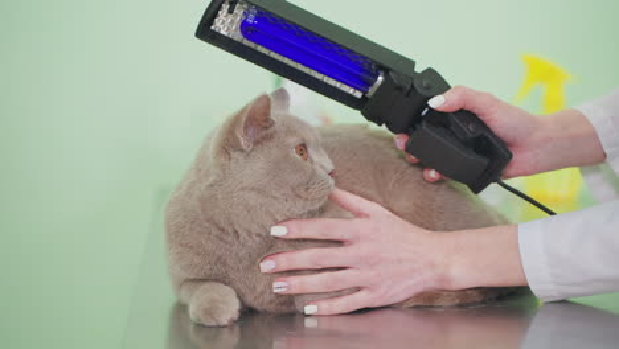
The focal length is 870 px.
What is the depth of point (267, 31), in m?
0.747
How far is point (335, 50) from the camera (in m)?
0.757
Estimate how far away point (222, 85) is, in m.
1.140
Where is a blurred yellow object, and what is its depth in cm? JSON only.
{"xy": [550, 103], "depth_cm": 121.3}
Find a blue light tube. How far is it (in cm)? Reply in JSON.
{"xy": [308, 49], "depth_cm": 75.6}
